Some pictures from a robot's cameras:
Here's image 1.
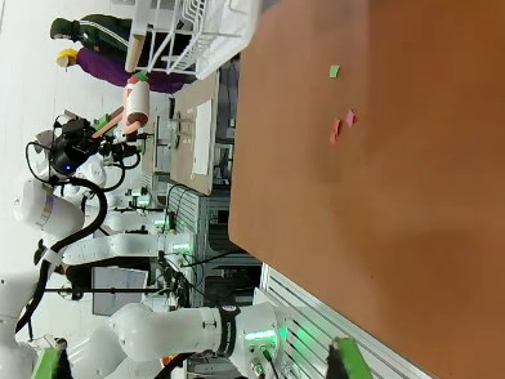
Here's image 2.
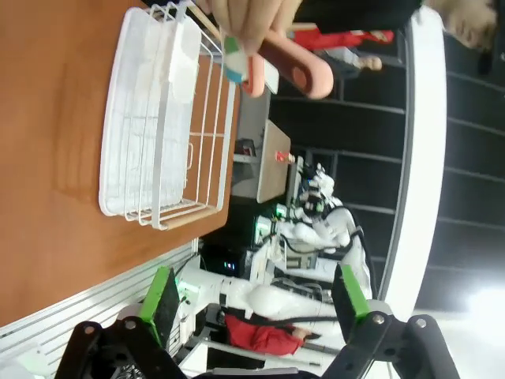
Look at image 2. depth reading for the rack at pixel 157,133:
1.5 feet
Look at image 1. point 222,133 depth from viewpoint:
7.2 feet
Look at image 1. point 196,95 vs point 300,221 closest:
point 300,221
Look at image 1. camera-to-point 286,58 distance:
3.5 feet
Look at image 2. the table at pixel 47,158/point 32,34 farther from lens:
the table at pixel 47,158
